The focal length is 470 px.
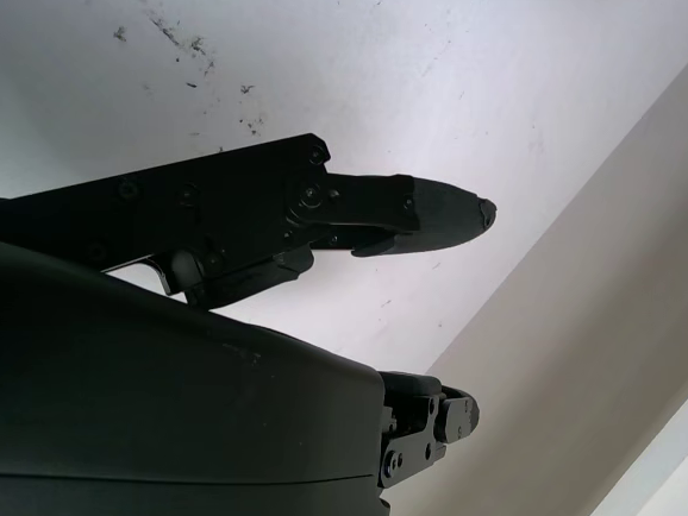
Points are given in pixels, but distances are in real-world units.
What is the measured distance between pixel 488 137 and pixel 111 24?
11.39 inches

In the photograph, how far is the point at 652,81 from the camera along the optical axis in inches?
22.69

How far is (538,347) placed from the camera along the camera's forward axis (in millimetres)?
581

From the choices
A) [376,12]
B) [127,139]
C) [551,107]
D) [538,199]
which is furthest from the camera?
[538,199]

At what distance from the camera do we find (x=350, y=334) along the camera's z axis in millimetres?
392

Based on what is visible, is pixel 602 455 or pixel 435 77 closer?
pixel 435 77

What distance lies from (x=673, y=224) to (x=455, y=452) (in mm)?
407

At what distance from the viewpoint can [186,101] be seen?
7.68 inches

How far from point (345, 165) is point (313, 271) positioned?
7.6cm

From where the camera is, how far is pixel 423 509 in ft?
1.919

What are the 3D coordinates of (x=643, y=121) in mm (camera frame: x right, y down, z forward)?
(388, -177, 596)

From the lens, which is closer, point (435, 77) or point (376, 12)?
point (376, 12)

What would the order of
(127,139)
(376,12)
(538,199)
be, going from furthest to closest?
(538,199) → (376,12) → (127,139)

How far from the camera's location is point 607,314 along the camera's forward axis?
0.588 metres

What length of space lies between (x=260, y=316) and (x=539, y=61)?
0.962 ft

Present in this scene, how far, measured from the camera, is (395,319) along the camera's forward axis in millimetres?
432

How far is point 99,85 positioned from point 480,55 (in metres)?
0.241

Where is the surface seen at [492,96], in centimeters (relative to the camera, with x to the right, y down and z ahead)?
(11.1, -12.1, 34.6)

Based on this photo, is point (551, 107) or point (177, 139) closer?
point (177, 139)

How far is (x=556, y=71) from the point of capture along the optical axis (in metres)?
0.396

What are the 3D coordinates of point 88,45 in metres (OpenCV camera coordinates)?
(-0.088, -0.074, 0.160)

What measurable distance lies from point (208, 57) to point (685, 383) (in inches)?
25.37

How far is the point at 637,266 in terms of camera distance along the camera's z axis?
593 millimetres
